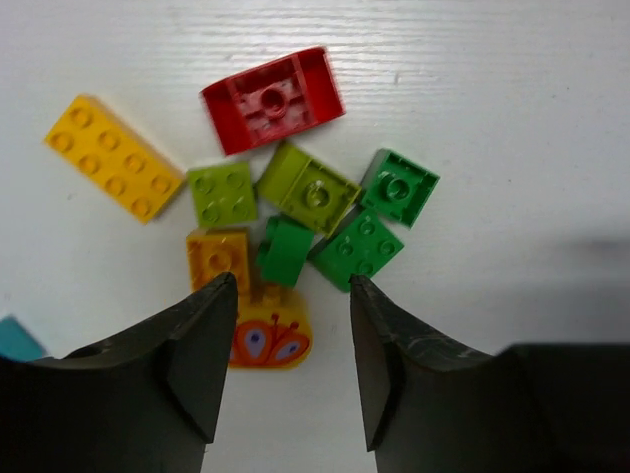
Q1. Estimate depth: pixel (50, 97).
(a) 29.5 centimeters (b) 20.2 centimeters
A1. (b) 20.2 centimeters

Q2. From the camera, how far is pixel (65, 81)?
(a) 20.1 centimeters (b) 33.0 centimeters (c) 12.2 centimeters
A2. (a) 20.1 centimeters

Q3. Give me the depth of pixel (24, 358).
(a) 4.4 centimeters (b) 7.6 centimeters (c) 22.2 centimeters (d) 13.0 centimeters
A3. (c) 22.2 centimeters

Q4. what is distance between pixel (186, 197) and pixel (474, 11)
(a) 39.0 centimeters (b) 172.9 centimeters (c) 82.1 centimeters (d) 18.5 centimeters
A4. (d) 18.5 centimeters

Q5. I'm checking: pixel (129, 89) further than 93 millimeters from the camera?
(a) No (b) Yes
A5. (b) Yes

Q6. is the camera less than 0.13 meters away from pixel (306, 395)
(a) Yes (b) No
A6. (b) No

